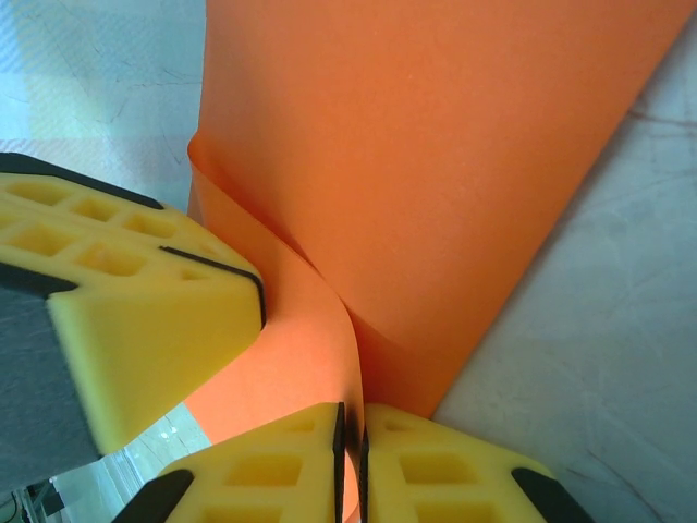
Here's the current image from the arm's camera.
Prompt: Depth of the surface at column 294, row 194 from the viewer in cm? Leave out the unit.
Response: 9.2

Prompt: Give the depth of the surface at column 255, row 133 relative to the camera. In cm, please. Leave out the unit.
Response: 9.8

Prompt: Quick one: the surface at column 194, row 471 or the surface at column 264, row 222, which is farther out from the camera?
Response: surface at column 264, row 222

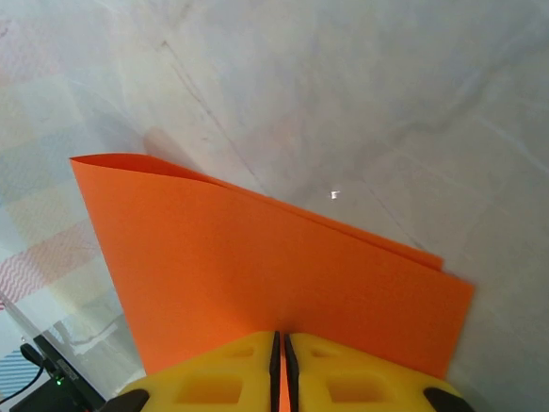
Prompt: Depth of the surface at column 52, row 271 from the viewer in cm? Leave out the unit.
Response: 24.5

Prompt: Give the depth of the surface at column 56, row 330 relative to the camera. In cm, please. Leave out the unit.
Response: 36.8

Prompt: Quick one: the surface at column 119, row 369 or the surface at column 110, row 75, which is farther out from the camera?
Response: surface at column 119, row 369

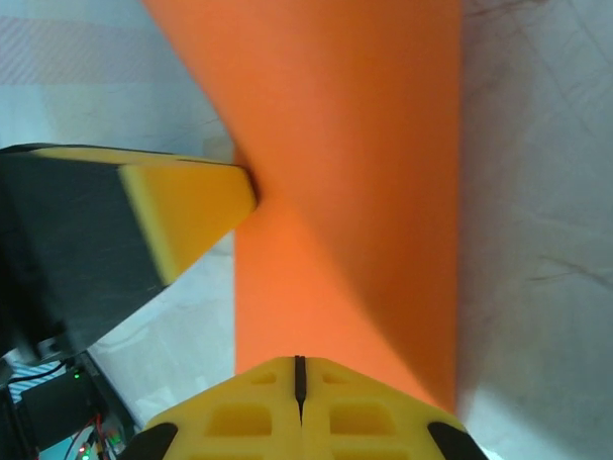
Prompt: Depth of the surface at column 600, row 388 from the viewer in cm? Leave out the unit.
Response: 7.4

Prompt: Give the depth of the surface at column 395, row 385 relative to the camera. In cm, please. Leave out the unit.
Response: 11.0

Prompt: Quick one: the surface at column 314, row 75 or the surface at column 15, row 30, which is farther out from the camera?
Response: surface at column 15, row 30

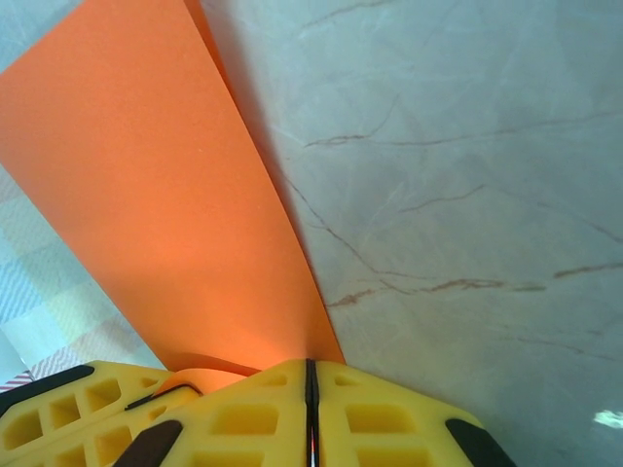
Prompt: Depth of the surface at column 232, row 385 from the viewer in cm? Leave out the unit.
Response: 7.5

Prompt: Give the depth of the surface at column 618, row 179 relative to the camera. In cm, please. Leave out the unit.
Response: 4.1

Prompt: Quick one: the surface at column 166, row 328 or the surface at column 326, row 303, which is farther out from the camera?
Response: surface at column 166, row 328

